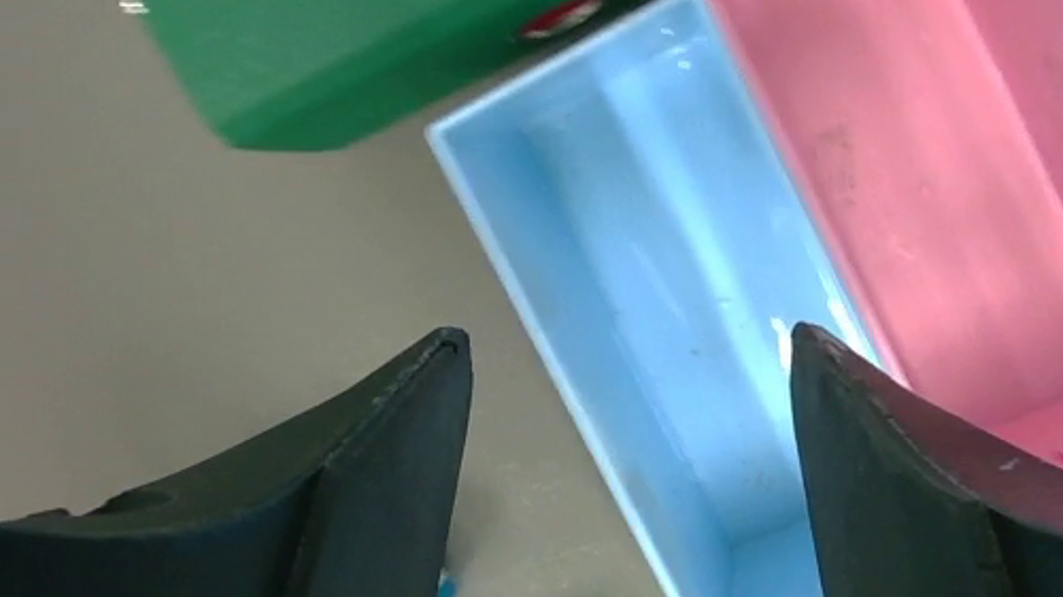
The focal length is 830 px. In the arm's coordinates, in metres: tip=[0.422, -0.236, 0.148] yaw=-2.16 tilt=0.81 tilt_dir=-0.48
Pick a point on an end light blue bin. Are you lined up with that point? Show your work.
End light blue bin: pixel (621, 183)
Going straight down, the gripper lands at: (672, 273)
Offset right in the image ~ -0.017 m
Offset up in the image ~ 0.029 m
Image right, in the arm's axes = (cos(yaw), sin(yaw)) = (cos(-2.16), sin(-2.16)) = (-0.556, -0.831)
Image up, in the arm's axes = (-sin(yaw), cos(yaw)) = (0.831, -0.556)
Move = offset right * image right + offset up * image up = -0.017 * (-0.556, -0.831) + 0.029 * (0.831, -0.556) = (0.034, -0.002) m
Goal = tip + move = (0.422, -0.236) + (0.034, -0.002) = (0.456, -0.238) m
Length of the move = sqrt(0.034**2 + (-0.002)**2) = 0.034 m
Lined up (within 0.02 m)? 0.034 >= 0.02, so no
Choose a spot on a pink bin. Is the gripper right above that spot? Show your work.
Pink bin: pixel (962, 139)
Going straight down, the gripper lands at: (672, 273)
Offset right in the image ~ 0.088 m
Offset up in the image ~ 0.042 m
Image right, in the arm's axes = (cos(yaw), sin(yaw)) = (cos(-2.16), sin(-2.16)) = (-0.556, -0.831)
Image up, in the arm's axes = (-sin(yaw), cos(yaw)) = (0.831, -0.556)
Move = offset right * image right + offset up * image up = 0.088 * (-0.556, -0.831) + 0.042 * (0.831, -0.556) = (-0.014, -0.096) m
Goal = tip + move = (0.422, -0.236) + (-0.014, -0.096) = (0.408, -0.332) m
Length of the move = sqrt((-0.014)**2 + (-0.096)**2) = 0.097 m
Lined up (within 0.02 m)? 0.097 >= 0.02, so no
